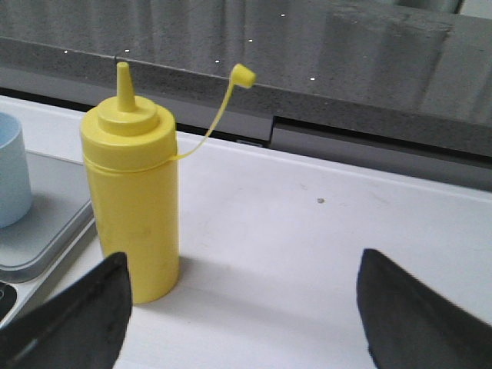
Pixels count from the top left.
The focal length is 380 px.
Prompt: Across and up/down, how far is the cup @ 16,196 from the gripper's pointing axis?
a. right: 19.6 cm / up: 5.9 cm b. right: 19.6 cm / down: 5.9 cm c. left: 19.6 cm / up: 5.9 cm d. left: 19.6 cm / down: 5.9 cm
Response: d

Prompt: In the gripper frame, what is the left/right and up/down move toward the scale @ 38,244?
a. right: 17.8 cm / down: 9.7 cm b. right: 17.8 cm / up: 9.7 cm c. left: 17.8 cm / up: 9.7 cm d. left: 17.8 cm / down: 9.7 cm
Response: d

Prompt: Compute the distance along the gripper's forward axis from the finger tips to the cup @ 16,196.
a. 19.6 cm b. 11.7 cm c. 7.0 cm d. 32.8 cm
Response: a

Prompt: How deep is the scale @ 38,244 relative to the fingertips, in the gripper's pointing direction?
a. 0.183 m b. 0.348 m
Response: a

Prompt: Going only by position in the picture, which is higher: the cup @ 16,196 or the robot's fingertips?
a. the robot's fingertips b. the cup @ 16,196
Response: b

